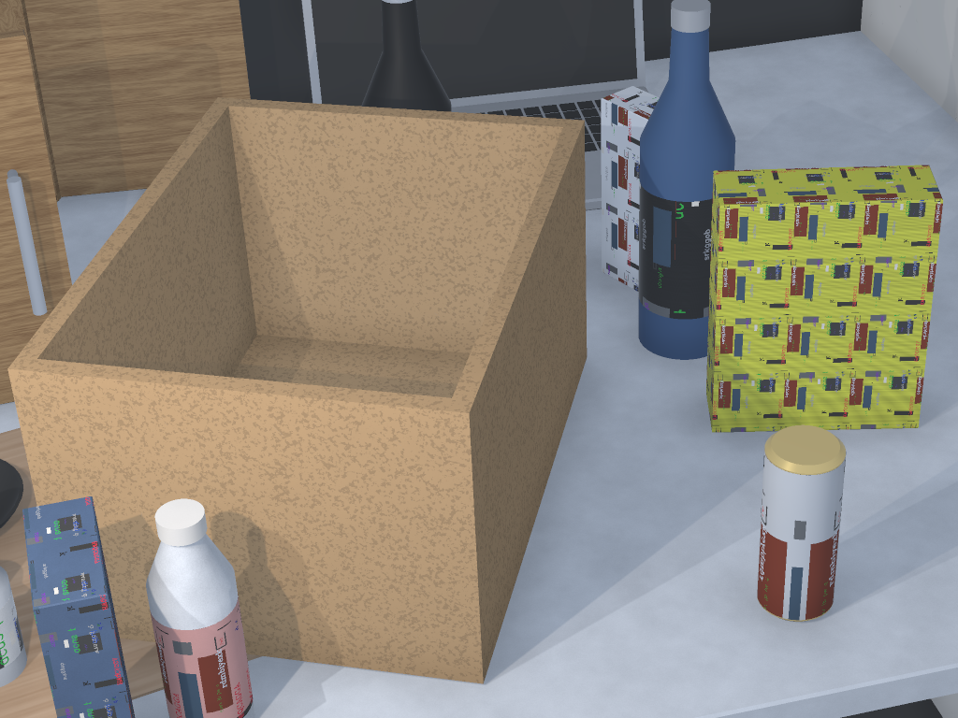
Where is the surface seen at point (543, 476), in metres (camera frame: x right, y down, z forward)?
(0.048, 0.088, 1.402)

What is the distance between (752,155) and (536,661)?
30.07 inches

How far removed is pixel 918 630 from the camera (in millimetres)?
1271

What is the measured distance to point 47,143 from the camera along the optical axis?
5.926 feet

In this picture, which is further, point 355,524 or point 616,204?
point 616,204

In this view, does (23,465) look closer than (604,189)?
Yes

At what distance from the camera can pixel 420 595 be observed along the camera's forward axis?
121.0 cm

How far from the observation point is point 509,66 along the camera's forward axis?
1949 millimetres

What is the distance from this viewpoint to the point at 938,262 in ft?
5.498

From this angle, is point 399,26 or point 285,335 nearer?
point 399,26

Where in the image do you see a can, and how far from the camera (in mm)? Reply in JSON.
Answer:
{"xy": [800, 522], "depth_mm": 1231}

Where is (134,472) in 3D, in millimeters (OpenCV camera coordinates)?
(-223, 73, 1206)

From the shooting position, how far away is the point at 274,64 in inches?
77.04

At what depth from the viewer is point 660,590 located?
1.316 m

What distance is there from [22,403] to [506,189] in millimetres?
452

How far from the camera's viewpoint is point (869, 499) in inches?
54.84

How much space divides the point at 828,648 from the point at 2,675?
1.825 feet

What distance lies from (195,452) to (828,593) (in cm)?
43.9
